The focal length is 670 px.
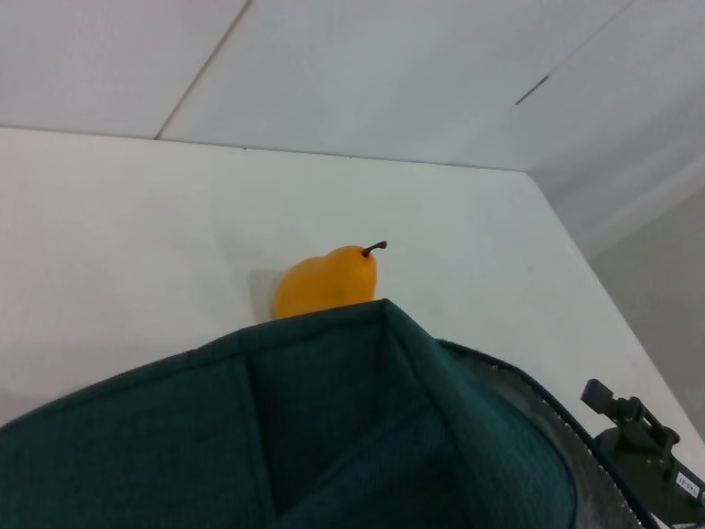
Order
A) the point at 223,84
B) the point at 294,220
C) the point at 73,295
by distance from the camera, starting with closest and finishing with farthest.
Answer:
the point at 73,295 → the point at 223,84 → the point at 294,220

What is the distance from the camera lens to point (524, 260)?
0.766 metres

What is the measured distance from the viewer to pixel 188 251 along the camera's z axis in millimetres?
457

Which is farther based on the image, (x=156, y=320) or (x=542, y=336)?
(x=542, y=336)

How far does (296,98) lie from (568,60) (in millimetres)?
298

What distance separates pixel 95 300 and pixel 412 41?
0.983ft

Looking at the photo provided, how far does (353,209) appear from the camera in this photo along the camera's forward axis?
23.79 inches

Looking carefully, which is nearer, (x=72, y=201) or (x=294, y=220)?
(x=72, y=201)

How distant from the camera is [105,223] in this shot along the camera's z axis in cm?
42.6

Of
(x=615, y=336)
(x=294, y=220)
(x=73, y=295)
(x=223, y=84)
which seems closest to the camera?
(x=73, y=295)

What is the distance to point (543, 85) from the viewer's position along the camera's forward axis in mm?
684

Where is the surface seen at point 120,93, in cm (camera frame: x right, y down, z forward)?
(-14.2, -11.0, 42.7)

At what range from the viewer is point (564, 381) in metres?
0.686

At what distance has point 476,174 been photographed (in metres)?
0.801

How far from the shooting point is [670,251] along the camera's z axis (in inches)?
60.66

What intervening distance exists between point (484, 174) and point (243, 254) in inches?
16.45

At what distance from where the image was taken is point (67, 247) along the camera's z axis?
400 mm

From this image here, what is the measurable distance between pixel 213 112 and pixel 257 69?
4.9cm

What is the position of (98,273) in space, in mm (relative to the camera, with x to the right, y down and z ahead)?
(-148, 4, 404)

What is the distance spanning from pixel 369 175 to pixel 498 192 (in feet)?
0.754

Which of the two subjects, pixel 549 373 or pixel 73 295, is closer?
pixel 73 295

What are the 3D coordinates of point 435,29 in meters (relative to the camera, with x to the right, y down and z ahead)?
(0.068, -0.181, 0.511)

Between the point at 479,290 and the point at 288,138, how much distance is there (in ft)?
0.822
